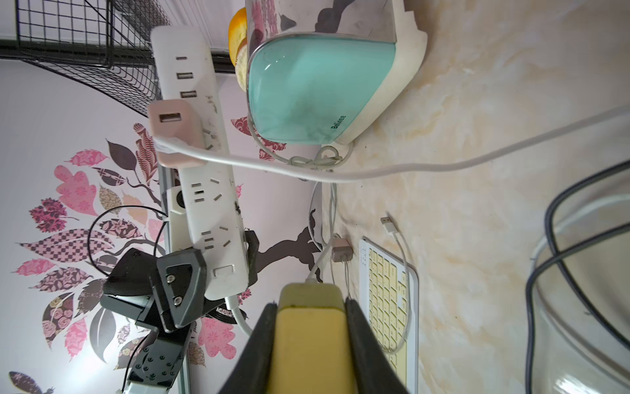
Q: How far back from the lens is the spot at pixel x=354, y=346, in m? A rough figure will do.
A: About 0.07 meters
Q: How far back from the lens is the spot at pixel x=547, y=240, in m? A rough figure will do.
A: About 0.14 meters
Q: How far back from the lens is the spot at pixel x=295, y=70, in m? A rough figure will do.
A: About 0.24 meters
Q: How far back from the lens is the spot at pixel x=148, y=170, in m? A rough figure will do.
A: About 0.62 meters
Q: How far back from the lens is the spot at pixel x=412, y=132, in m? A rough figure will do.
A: About 0.27 meters
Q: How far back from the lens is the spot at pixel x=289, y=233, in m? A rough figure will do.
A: About 0.72 meters
